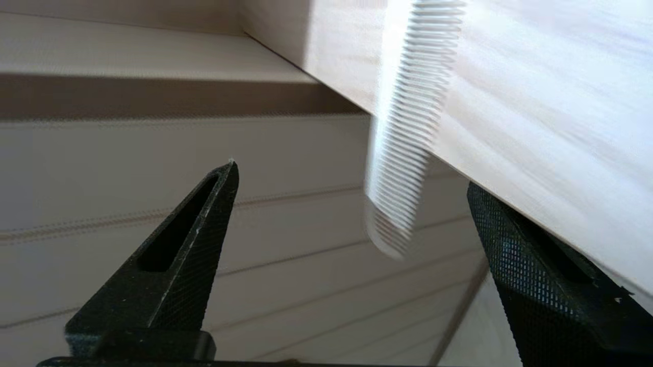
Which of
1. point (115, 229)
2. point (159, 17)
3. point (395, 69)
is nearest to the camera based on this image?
point (395, 69)

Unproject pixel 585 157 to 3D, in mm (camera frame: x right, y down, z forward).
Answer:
(59, -7, 74)

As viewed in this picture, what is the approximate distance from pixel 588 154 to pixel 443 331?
1263mm

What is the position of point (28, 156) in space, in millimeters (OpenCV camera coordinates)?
(-268, -29, 293)

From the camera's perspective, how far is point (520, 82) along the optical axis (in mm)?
83

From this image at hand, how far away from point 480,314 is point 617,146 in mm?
1229

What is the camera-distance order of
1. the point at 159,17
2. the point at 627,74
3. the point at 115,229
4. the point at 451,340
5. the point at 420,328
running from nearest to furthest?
the point at 627,74 < the point at 159,17 < the point at 115,229 < the point at 420,328 < the point at 451,340

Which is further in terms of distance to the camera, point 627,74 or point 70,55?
point 70,55

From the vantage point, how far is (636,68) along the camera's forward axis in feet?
0.21

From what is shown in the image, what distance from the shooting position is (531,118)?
0.08 metres

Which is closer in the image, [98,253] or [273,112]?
[273,112]

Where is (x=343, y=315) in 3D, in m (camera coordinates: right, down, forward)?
(0.037, 0.284, 0.737)

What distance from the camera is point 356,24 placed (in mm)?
132

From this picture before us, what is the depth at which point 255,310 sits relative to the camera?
1.872ft

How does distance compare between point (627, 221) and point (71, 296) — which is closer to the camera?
point (627, 221)

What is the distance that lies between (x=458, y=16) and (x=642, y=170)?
5.9cm

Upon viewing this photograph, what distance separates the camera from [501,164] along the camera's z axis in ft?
0.30

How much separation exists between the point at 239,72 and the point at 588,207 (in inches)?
5.88

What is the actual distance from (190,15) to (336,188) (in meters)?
0.31

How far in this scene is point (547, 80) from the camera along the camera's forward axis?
78mm

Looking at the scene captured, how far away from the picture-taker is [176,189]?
380 millimetres

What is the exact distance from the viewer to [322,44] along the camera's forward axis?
0.16 metres
